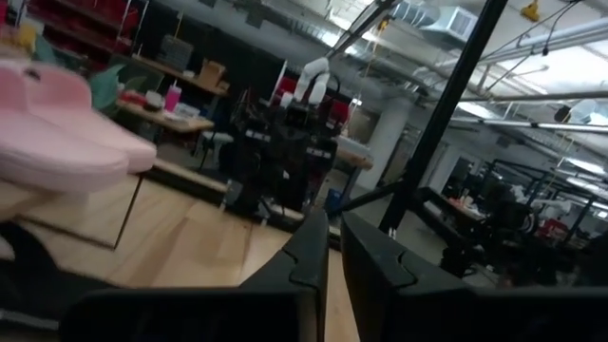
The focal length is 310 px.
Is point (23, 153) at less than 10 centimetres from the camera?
No.

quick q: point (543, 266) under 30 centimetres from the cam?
No.

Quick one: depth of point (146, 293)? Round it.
The range from the camera to point (146, 293) is 3 centimetres.

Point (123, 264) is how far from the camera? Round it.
In this image, the depth of point (123, 264) is roughly 42 centimetres.

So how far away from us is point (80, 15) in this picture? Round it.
Along the camera's viewing axis, point (80, 15) is 347 centimetres out.

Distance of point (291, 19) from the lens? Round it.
Point (291, 19) is at a depth of 423 centimetres.

